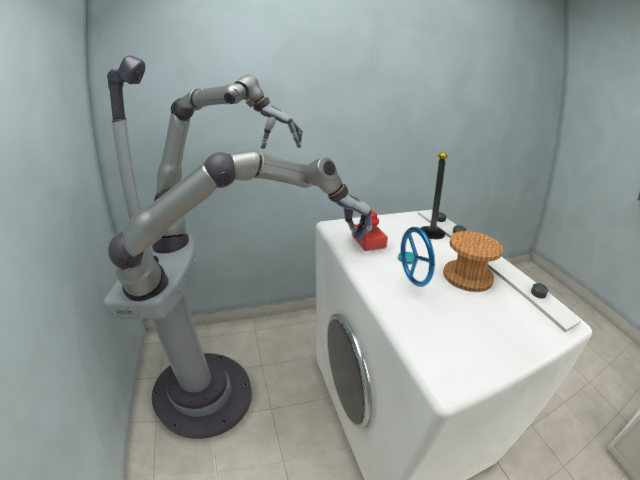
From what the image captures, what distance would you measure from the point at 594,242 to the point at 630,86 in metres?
1.278

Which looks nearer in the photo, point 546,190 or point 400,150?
point 400,150

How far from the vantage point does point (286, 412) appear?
138.8 centimetres

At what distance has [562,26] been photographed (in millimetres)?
1658

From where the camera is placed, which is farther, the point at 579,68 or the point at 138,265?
the point at 579,68

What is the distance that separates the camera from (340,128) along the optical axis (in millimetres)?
1653

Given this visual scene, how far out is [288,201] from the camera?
5.782 feet

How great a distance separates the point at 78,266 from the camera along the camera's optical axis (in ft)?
3.549

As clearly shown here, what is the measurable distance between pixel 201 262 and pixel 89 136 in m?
0.957

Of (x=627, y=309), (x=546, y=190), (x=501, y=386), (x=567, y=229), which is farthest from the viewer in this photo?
(x=546, y=190)

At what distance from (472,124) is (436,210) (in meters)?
1.114

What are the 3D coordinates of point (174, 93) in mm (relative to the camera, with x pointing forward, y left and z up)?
(1335, 714, 719)

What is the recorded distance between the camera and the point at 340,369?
112.7 centimetres

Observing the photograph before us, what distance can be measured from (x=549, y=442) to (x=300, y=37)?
2.395 m

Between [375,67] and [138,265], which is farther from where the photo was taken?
[375,67]

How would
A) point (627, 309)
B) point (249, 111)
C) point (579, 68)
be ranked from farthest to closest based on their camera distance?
point (579, 68) → point (627, 309) → point (249, 111)

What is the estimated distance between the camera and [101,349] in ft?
3.793

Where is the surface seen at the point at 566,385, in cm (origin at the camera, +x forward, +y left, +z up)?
(134.6, -145.9, -86.1)

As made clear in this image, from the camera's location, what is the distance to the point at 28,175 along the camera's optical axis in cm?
74.0

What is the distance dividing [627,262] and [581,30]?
187.2 centimetres

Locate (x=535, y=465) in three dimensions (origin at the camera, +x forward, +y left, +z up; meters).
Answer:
(0.975, -1.004, -1.051)

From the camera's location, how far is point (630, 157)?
147.1 centimetres

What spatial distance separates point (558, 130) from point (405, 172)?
1.636m
